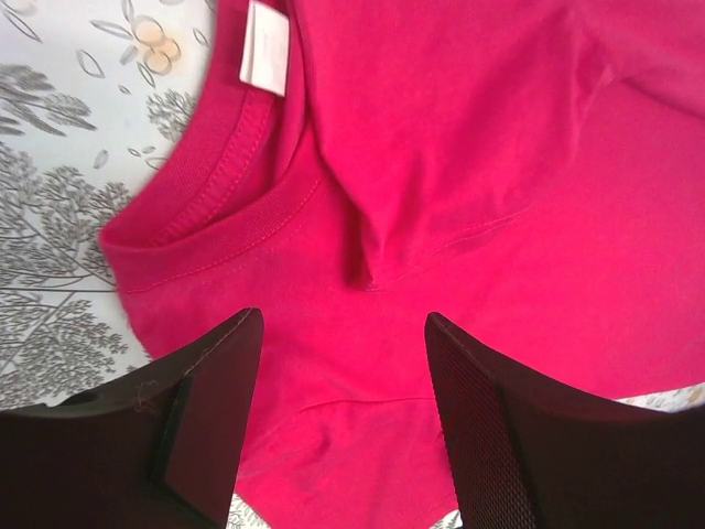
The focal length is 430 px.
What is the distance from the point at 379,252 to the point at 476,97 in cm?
8.7

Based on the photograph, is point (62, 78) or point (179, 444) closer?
point (179, 444)

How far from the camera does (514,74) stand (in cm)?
20.6

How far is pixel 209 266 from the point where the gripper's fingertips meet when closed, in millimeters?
65

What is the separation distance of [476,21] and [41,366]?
0.236 metres

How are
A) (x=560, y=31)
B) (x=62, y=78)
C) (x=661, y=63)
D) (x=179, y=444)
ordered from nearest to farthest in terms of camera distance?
1. (x=179, y=444)
2. (x=62, y=78)
3. (x=560, y=31)
4. (x=661, y=63)

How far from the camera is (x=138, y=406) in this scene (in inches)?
2.66

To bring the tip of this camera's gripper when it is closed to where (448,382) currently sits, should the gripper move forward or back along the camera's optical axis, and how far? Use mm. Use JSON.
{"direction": "back", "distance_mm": 37}

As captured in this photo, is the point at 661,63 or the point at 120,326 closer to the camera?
the point at 120,326

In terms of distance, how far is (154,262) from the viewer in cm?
16.6

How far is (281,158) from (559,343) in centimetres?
25.3

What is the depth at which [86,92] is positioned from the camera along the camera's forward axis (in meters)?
0.147

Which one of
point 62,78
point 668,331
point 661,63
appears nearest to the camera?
point 62,78

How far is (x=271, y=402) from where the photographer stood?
0.729 feet

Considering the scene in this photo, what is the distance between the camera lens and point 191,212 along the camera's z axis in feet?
0.560

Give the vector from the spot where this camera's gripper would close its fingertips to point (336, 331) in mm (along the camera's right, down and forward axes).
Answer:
(-2, 15, 77)

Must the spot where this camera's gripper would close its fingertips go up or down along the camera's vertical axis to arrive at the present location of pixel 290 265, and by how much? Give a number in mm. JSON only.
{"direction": "up", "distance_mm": 20}

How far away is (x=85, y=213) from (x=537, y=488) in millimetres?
168

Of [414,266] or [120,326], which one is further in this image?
[414,266]

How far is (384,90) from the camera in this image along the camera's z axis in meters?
0.184

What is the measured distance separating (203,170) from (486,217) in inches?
5.54

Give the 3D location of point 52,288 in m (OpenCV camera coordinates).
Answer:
(-0.113, 0.008, 0.166)

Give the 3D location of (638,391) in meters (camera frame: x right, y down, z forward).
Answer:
(0.276, 0.115, 0.400)

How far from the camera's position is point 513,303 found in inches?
10.96

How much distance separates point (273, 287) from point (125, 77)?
0.101 m

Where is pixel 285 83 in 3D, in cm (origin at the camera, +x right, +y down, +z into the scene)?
(-2.2, -7.0, 16.2)

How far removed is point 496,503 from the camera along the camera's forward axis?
0.256 ft
